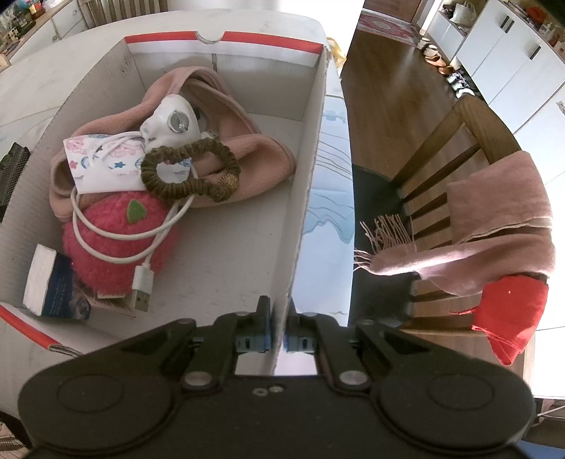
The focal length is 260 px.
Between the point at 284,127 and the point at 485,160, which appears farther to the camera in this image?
the point at 485,160

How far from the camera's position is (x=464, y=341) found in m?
0.914

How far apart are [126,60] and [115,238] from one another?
0.205 meters

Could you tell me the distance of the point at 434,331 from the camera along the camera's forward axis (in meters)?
0.433

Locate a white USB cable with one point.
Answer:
[141,282]

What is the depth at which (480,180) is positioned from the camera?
0.354 metres

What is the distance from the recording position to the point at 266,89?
0.777 ft

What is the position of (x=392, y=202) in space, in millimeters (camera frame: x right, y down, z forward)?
(284, -96, 613)

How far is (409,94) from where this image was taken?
1.391 meters

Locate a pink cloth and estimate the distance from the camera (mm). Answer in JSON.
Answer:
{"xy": [247, 152], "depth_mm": 216}

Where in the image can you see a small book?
(53, 282)

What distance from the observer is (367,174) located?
637mm

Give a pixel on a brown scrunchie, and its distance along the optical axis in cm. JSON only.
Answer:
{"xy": [191, 170], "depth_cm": 18.6}

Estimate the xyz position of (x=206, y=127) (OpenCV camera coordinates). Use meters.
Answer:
(-0.077, -0.119, 0.251)

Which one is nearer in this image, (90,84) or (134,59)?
(90,84)

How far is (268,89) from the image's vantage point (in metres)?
0.237

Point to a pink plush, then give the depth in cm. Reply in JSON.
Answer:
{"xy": [116, 244], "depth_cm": 14.2}

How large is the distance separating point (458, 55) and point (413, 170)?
2.023 meters

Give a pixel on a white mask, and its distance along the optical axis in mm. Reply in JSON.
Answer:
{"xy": [170, 120], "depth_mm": 173}

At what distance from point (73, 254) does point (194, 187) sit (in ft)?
0.334

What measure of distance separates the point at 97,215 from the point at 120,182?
27mm

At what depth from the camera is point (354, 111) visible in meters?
1.256

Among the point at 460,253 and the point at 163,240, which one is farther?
the point at 460,253
